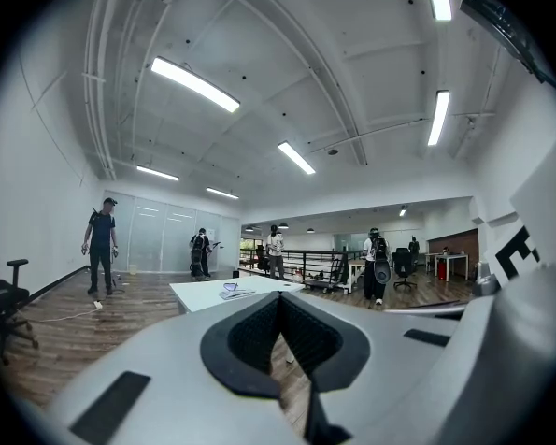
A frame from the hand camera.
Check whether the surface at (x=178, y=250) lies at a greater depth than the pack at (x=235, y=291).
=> yep
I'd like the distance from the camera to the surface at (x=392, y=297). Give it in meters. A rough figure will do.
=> ~2.26 meters
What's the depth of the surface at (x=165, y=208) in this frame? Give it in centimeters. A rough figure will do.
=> ~400 centimeters
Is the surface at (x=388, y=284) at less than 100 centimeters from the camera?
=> nope
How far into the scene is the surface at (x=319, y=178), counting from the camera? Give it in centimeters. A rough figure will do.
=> ~417 centimeters
